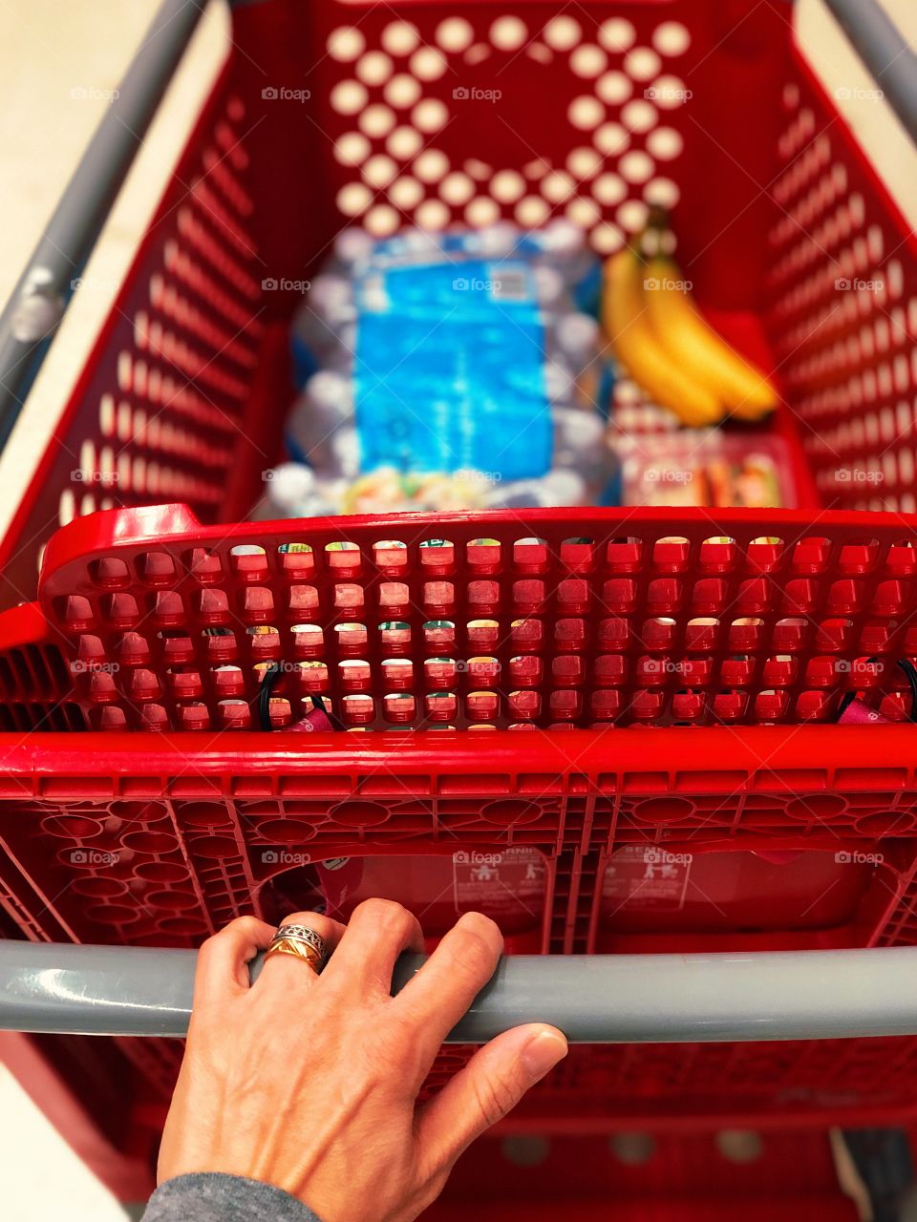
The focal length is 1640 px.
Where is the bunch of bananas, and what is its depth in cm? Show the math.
Location: (675, 344)
Opposite edges: (607, 263), (741, 419)
Apparent span = √((741 - 607)² + (419 - 263)²) = 206 px
Real span ≈ 16.8 cm
Depth = focal length × real span / apparent span = 1640 × 16.8 / 206 = 133.7 cm
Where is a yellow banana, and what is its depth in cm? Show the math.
Location: (650, 346)
Opposite edges: (606, 264), (697, 427)
Apparent span = √((697 - 606)² + (427 - 264)²) = 187 px
Real span ≈ 15.3 cm
Depth = focal length × real span / apparent span = 1640 × 15.3 / 187 = 134.2 cm
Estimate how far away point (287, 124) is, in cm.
128.0
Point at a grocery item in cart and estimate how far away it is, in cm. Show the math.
Location: (443, 351)
Opposite edges: (291, 412), (594, 265)
Apparent span = √((594 - 291)² + (412 - 265)²) = 337 px
Real span ≈ 26.5 cm
Depth = focal length × real span / apparent span = 1640 × 26.5 / 337 = 129.0 cm
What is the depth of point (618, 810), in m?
0.816
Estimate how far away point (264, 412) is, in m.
1.348
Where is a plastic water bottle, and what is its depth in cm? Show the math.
Location: (321, 419)
Opposite edges: (309, 465), (334, 370)
Apparent span = √((334 - 309)² + (465 - 370)²) = 98 px
Real span ≈ 7.5 cm
Depth = focal length × real span / apparent span = 1640 × 7.5 / 98 = 125.5 cm
